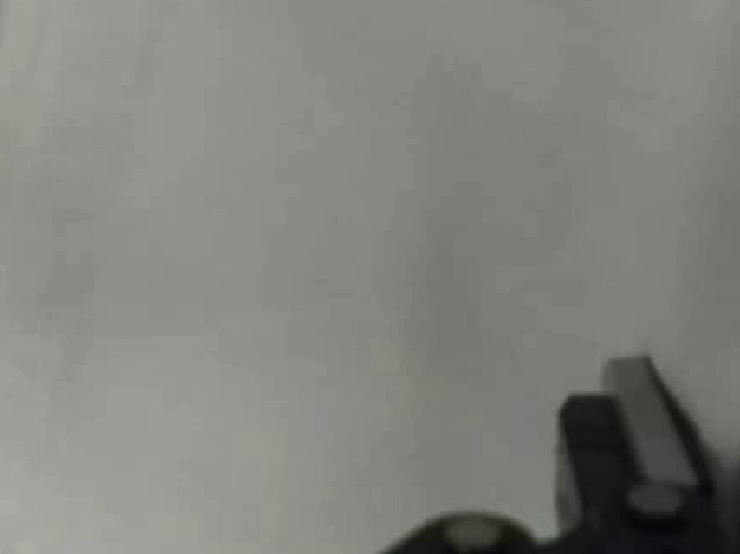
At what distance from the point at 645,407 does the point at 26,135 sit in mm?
131

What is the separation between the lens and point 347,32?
21.1 centimetres

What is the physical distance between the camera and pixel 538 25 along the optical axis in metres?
0.197

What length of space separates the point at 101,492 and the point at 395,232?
0.082m

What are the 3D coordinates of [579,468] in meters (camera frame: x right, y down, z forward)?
(0.024, 0.022, 0.144)

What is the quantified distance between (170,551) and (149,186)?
7.2 centimetres

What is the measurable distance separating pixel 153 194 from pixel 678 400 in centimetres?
10.6

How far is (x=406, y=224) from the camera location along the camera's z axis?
21.4cm

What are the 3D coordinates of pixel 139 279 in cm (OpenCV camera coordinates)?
(-4.2, 0.1, 23.5)

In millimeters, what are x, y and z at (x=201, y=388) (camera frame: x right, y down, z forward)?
(-31, 21, 237)

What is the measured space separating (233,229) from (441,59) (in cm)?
4.9

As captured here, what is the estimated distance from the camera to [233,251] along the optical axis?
22.8 centimetres

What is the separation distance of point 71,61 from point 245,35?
0.108ft

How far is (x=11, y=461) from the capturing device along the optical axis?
253mm

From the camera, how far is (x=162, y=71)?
0.733 feet

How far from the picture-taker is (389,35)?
20.8 centimetres

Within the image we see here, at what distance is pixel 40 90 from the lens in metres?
0.230

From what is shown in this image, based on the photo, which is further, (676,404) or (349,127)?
(349,127)

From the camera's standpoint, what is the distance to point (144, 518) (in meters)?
0.247
